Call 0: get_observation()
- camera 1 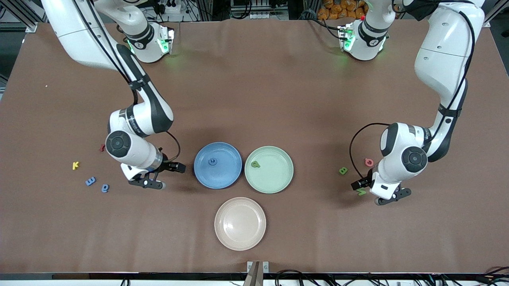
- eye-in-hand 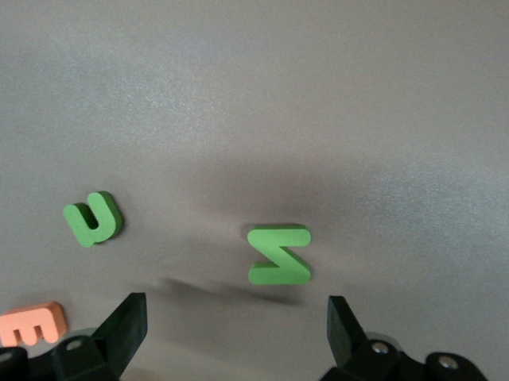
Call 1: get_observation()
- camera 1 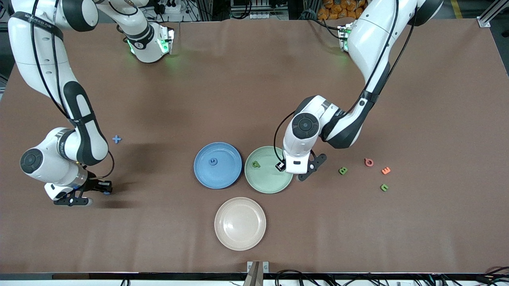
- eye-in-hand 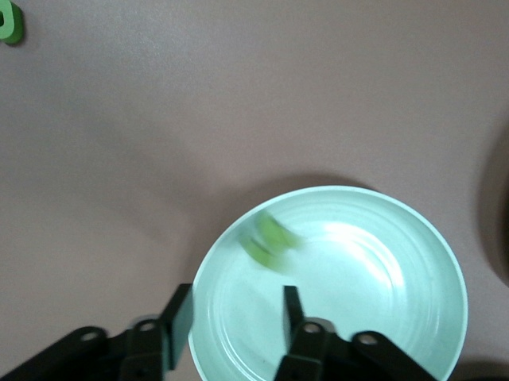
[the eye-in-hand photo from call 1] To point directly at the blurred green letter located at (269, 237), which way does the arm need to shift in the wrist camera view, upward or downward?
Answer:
Up.
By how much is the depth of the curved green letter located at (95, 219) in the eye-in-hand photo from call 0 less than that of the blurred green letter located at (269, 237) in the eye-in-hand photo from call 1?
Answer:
6.2 cm.
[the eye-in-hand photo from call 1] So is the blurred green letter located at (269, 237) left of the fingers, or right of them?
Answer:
Right.
